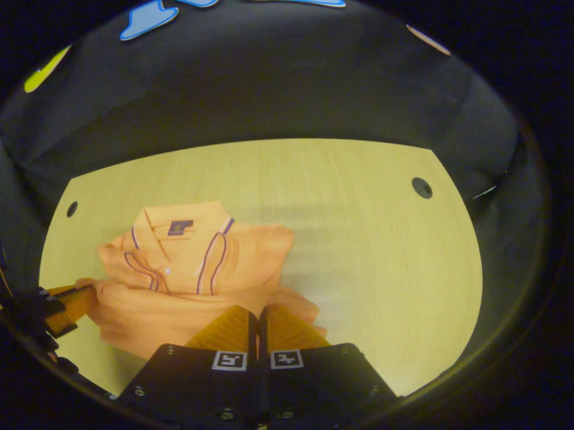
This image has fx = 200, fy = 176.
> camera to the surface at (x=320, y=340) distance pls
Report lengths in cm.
8.4
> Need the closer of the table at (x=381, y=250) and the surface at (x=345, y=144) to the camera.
table at (x=381, y=250)
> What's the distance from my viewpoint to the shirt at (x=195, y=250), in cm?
25.0
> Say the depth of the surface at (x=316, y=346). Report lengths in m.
0.079
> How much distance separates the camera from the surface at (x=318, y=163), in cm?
36.0
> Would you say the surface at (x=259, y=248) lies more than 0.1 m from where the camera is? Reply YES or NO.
YES.
